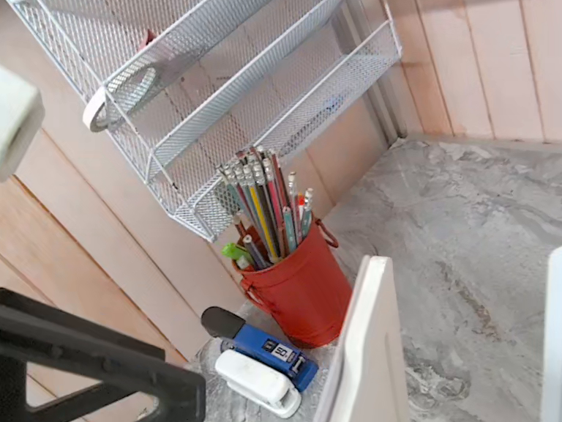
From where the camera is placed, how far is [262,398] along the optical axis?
47.5 centimetres

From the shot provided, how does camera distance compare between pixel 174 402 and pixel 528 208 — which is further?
pixel 528 208

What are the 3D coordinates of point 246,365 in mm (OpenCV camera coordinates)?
(-35, 154, 503)

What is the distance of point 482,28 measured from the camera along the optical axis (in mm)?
599

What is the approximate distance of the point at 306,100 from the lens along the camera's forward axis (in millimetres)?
589

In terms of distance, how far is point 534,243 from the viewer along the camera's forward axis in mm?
478

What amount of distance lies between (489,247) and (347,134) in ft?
1.034

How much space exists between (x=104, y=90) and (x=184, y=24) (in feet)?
0.333

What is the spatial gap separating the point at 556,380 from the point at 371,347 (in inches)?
3.41

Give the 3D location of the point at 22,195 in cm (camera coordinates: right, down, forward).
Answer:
(-28.4, -1.2, 56.5)

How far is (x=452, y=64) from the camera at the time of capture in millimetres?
661

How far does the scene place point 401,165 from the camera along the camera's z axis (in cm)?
71.1

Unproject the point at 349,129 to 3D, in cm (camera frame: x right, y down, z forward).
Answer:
(10.5, -11.1, 76.0)

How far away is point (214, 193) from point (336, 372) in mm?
346

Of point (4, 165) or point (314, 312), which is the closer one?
point (4, 165)

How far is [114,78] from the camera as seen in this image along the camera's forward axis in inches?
19.40

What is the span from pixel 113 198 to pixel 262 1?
0.277 metres

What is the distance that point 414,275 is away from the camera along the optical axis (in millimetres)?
534

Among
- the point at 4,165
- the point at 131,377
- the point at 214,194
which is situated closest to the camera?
the point at 131,377

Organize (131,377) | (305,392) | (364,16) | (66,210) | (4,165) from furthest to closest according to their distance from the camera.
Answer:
(364,16) > (66,210) > (305,392) > (4,165) > (131,377)

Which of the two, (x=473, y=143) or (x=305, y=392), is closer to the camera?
(x=305, y=392)

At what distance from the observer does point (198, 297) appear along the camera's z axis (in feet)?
2.275

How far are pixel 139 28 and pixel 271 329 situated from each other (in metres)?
0.353
